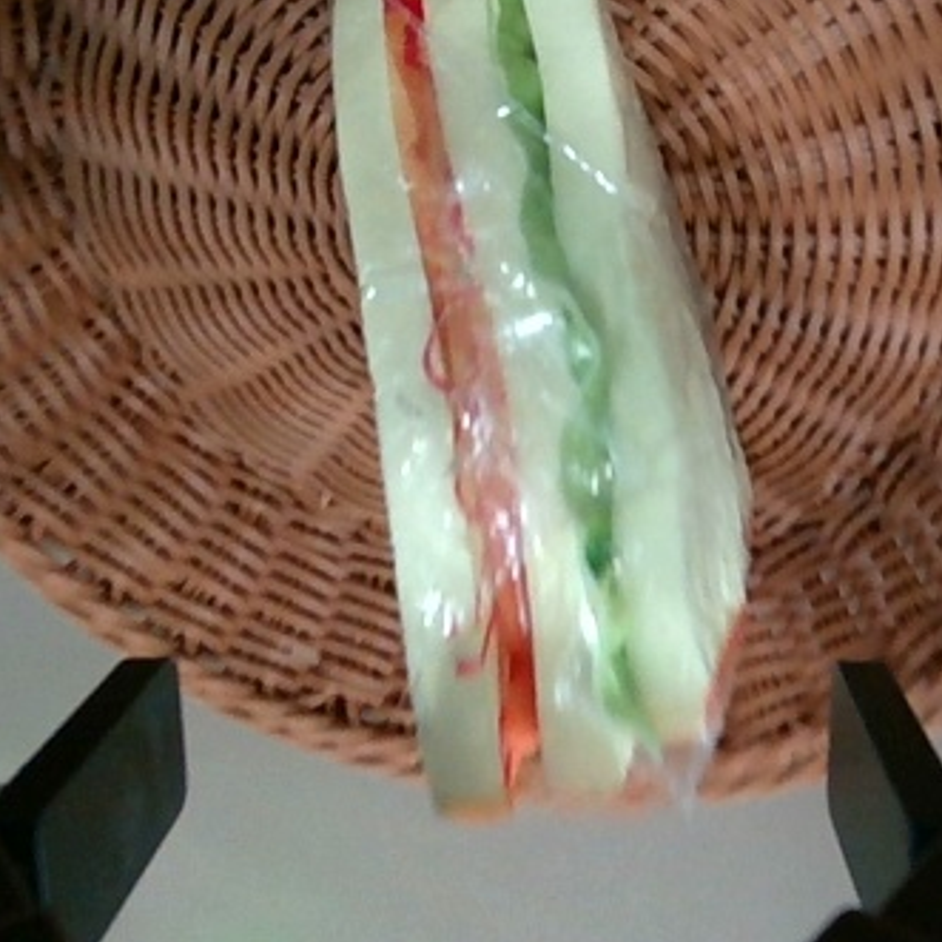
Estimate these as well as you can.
As seen by the hand camera, should the hand move up or down to line up on the sandwich @ [533, 365]? Answer in a sentence.
Answer:
Go up to aim at the sandwich @ [533, 365].
Please estimate how far the sandwich @ [533, 365] lies ahead of the gripper tips along its pointing axis. Tell me briefly.
Answer:
Around 0.017 m forward.
